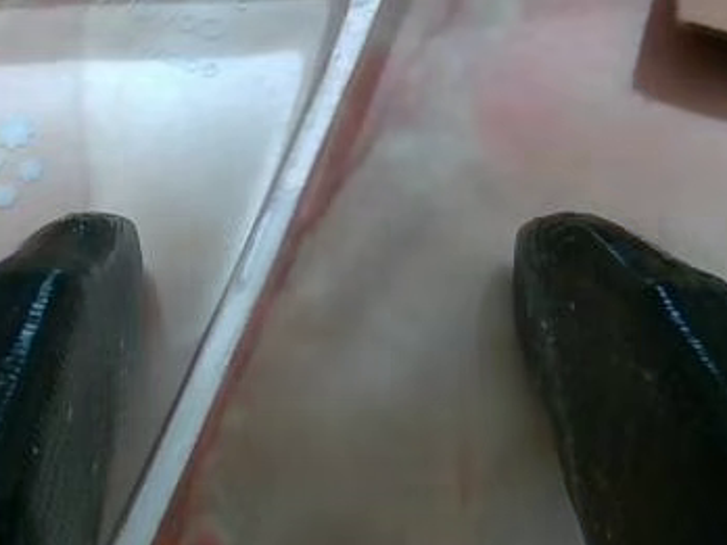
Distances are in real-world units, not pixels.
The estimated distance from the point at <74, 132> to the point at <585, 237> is 67 millimetres.
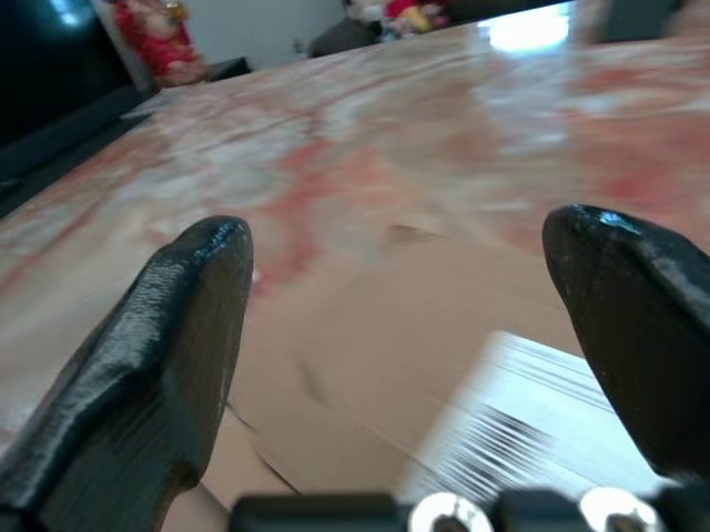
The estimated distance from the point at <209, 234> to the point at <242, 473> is 111 millimetres.
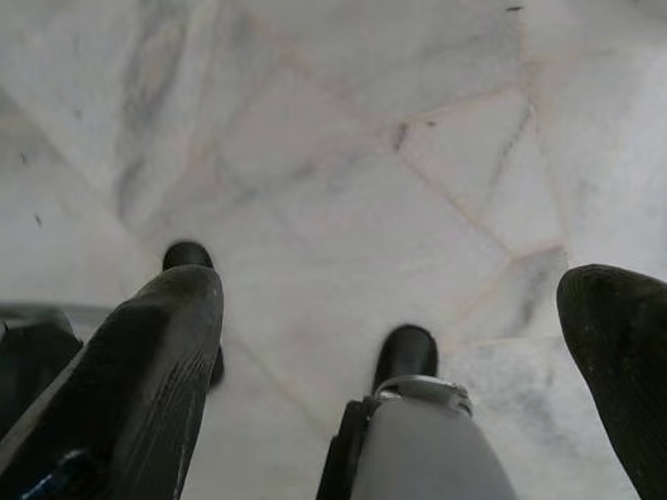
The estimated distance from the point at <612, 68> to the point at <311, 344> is 497 millimetres.
